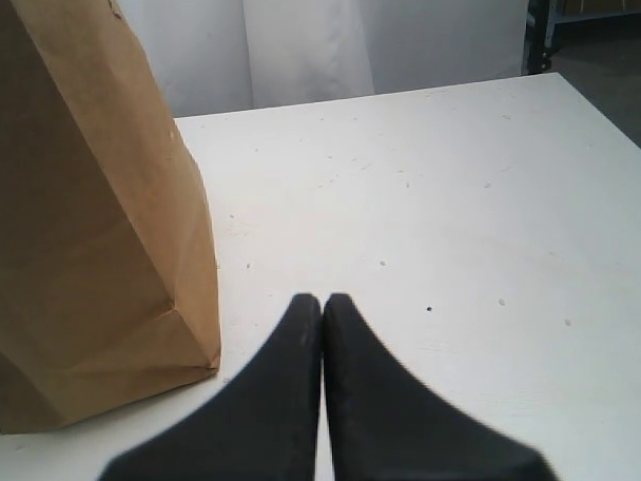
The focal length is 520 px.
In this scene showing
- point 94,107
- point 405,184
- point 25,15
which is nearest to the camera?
point 25,15

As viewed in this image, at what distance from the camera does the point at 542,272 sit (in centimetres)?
37.8

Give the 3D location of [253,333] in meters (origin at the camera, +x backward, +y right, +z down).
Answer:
(-0.361, -0.046, 0.064)

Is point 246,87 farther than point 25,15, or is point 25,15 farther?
point 246,87

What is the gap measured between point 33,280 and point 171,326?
7.5 centimetres

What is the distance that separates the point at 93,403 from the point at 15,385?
1.65 inches

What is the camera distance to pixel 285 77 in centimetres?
77.2

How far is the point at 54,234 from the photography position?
24.1 cm

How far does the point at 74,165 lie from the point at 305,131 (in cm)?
39.5

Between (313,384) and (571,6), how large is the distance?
8.276 ft

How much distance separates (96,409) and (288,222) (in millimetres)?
217

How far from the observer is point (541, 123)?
1.819 ft

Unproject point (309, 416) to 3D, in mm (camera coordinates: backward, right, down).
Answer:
(-70, -1, 23)

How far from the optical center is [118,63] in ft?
0.849

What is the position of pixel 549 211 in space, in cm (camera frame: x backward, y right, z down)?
(-43.3, 18.9, -2.4)

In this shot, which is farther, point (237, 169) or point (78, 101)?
point (237, 169)

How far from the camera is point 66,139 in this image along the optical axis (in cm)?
22.2

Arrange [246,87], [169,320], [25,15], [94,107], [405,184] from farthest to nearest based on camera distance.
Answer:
[246,87]
[405,184]
[169,320]
[94,107]
[25,15]

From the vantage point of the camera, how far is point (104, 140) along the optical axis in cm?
24.0

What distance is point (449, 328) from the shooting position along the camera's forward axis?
34.6 cm

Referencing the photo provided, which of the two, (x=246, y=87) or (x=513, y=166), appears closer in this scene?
(x=513, y=166)

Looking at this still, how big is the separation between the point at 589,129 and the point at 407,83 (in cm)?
36.3

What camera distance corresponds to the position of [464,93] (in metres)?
0.636
